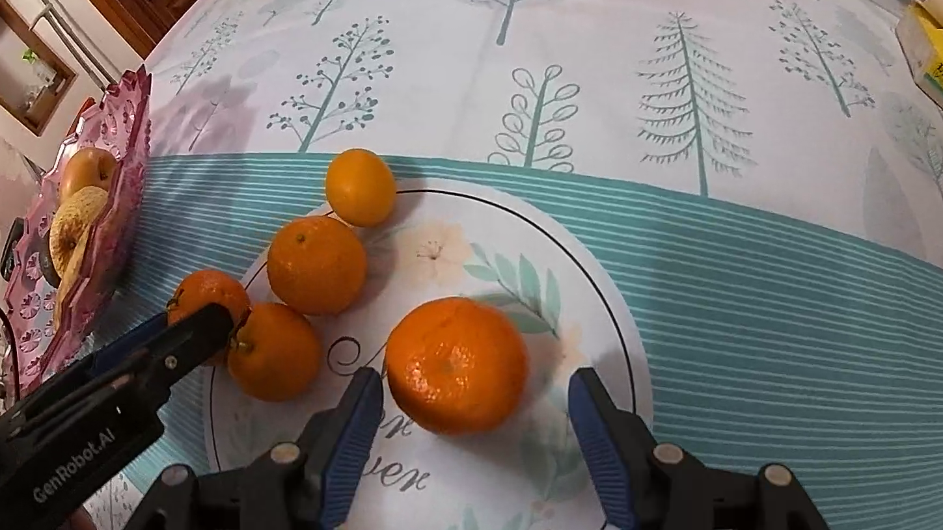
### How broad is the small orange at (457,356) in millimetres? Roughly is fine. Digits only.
44

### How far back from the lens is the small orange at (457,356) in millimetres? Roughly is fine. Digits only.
114

